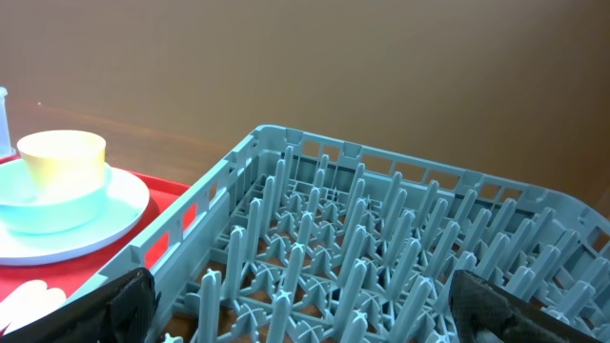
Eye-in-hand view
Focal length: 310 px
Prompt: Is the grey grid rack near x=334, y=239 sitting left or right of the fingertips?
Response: Right.

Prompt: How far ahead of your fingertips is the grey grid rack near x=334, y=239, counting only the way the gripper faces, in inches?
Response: Roughly 9.5 inches.

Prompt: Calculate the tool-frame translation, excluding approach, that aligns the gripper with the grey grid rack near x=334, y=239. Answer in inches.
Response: Right by 1.5 inches / down by 6.5 inches.

